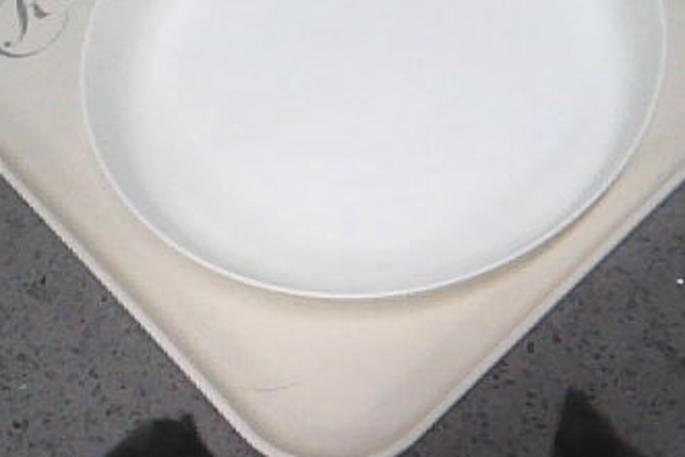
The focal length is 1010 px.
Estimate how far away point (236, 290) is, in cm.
30.8
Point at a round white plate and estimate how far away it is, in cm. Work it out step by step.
Location: (373, 56)
Edges: (83, 61), (661, 61)
Size in the image = 661 - 83 = 578 px
Actual size ≈ 18.4 cm
Depth = focal length × actual size / size in the image = 1010 × 18.4 / 578 = 32.2 cm
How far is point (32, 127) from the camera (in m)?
0.345
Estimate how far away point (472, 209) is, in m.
0.309
